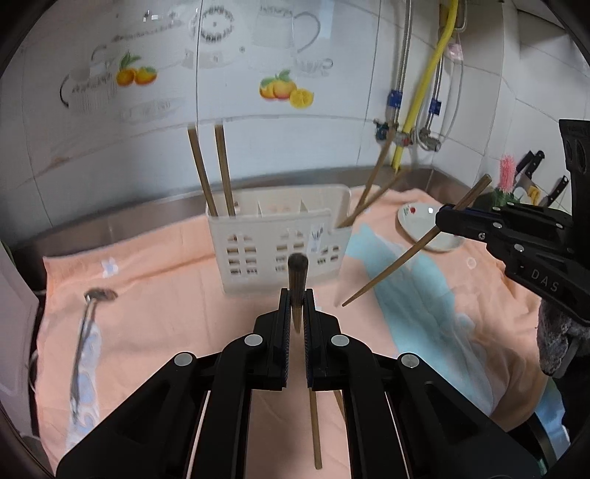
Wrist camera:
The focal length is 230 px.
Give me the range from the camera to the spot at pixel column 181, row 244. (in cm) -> 34.3
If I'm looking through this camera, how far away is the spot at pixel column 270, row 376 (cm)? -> 6.6
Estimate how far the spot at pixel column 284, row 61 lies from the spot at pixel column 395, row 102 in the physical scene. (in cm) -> 24.3
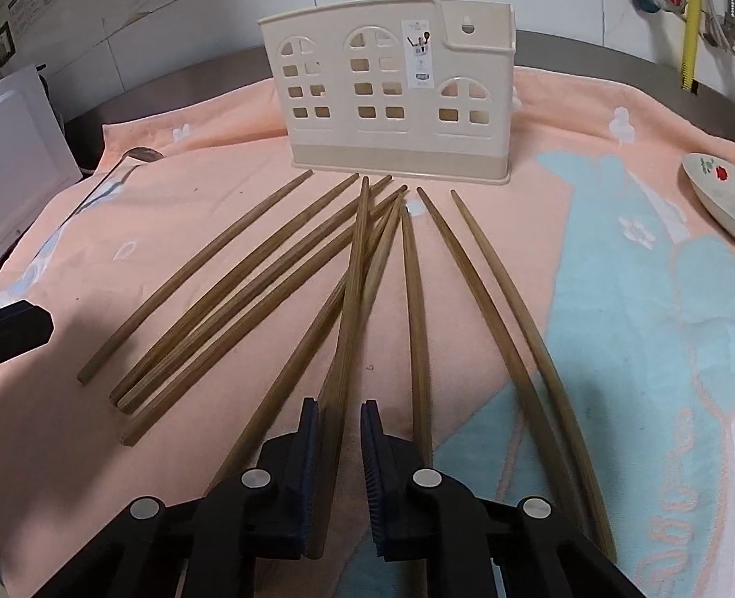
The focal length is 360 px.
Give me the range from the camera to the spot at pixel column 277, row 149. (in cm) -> 35.1
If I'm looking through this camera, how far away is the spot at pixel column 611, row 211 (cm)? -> 22.9
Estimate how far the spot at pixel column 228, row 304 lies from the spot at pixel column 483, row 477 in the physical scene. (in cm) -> 15.0
